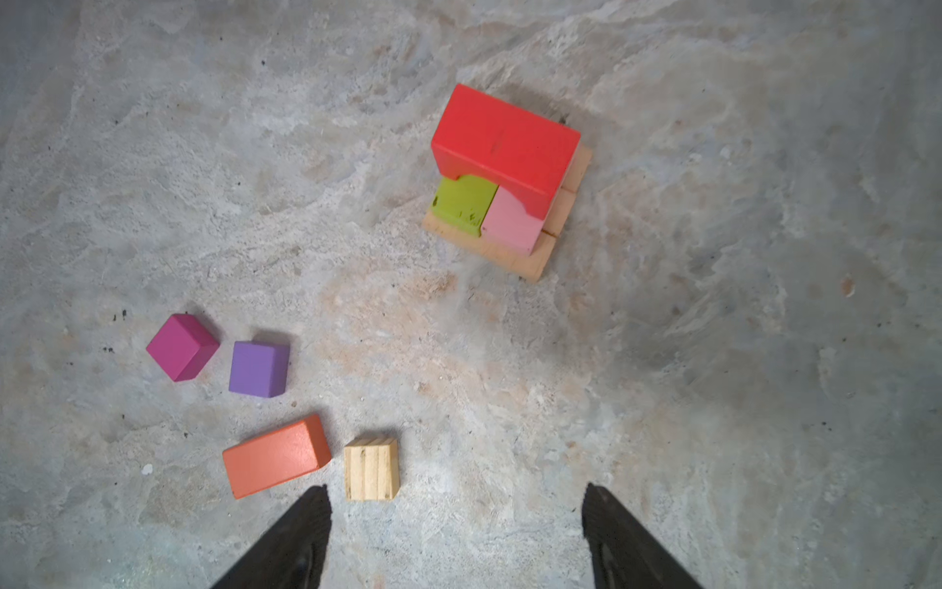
**Quick check: the pink block at pixel x=181, y=346 or the orange block at pixel x=289, y=452, which is closer to the claw?**
orange block

**I need to center on the purple cube at pixel x=260, y=361. Shift left or right?**
left

**How far should the hand move laterally to line up with the ridged tan wooden block at pixel x=371, y=455 in millimeters?**
left 48

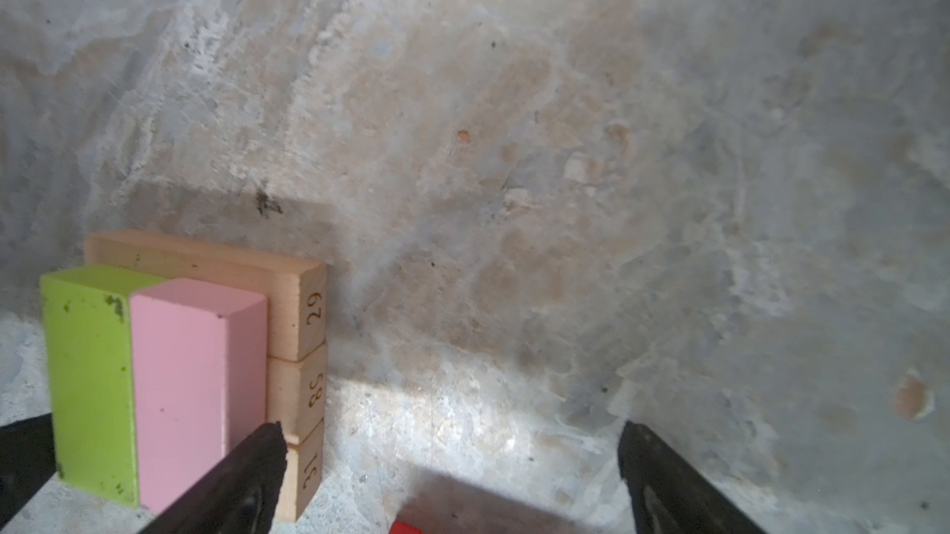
**Quick check: the pink block at pixel x=199, y=324 or the green block at pixel x=86, y=306, which is closer to the claw?**
pink block

